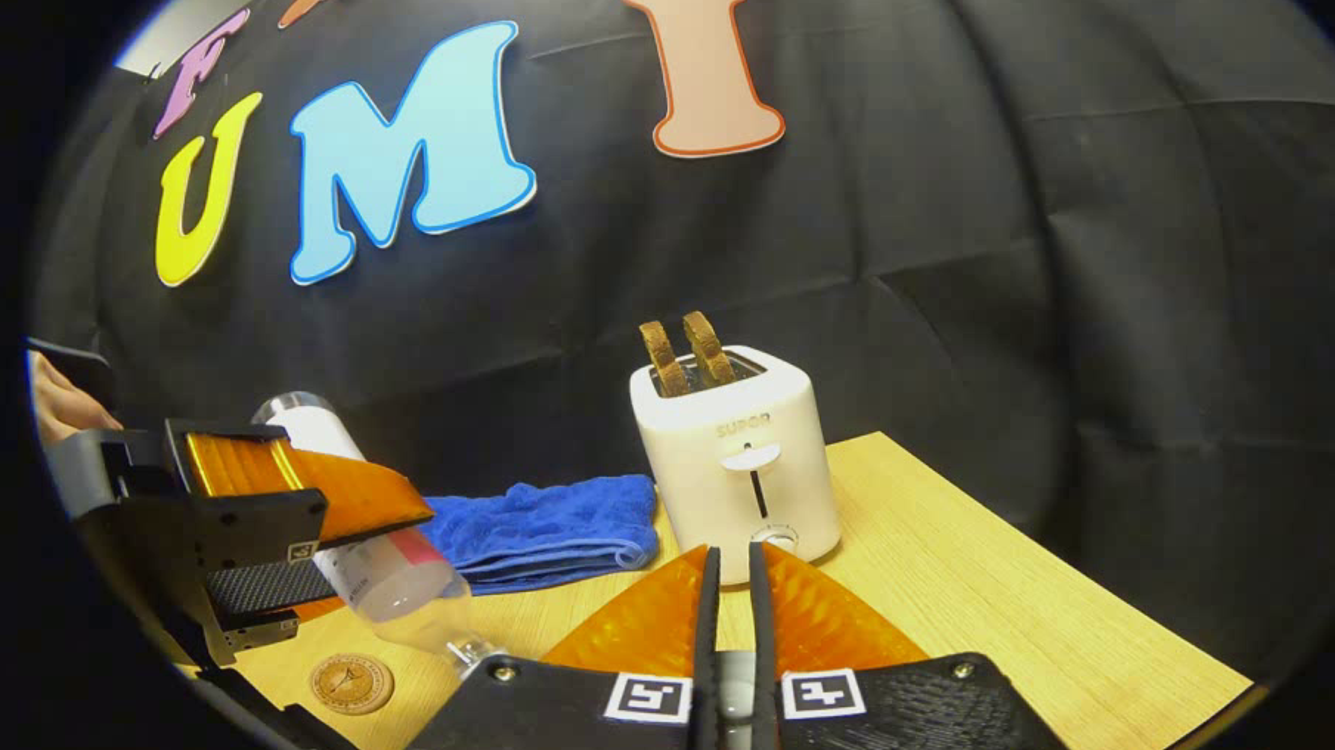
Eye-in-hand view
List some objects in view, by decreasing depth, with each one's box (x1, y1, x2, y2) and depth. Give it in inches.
blue letter M: [291, 21, 536, 285], 16.3 in
blue towel: [419, 475, 659, 595], 15.2 in
white toaster: [629, 345, 840, 585], 11.3 in

